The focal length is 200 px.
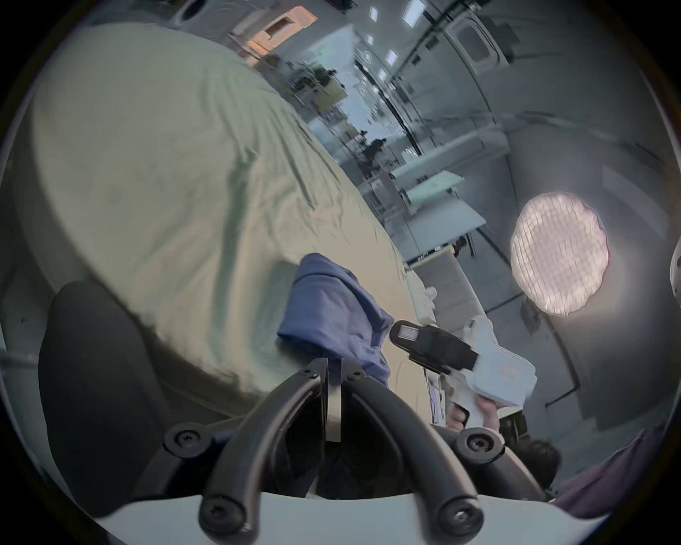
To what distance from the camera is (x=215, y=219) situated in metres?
0.196

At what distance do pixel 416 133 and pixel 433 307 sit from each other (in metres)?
7.280

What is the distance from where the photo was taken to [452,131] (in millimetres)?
5190

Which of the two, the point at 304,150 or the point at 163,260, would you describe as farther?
the point at 304,150

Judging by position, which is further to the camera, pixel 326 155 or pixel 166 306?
pixel 326 155

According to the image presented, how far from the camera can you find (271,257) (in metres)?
0.256

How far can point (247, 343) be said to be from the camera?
0.171m

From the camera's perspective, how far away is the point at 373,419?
0.063 meters

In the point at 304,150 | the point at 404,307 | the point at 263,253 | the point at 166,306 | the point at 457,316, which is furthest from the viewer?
the point at 457,316

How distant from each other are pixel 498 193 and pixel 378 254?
26.255 feet

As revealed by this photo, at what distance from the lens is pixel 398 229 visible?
13.354ft

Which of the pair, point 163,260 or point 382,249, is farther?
point 382,249

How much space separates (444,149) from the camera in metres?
4.871

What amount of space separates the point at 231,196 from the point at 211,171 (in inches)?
1.89

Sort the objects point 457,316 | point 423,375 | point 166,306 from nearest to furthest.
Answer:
1. point 166,306
2. point 423,375
3. point 457,316

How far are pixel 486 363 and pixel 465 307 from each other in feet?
3.298

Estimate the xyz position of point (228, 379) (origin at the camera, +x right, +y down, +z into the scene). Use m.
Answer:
(-0.094, 0.089, 0.137)

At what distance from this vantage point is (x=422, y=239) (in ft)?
10.796

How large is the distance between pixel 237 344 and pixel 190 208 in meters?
0.149

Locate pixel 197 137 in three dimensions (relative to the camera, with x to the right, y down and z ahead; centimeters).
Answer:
(-21.3, -20.1, 20.2)

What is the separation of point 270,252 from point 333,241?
22.8 centimetres

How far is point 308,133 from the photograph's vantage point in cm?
79.5

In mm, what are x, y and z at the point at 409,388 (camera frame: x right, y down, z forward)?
(191, 322, 484)
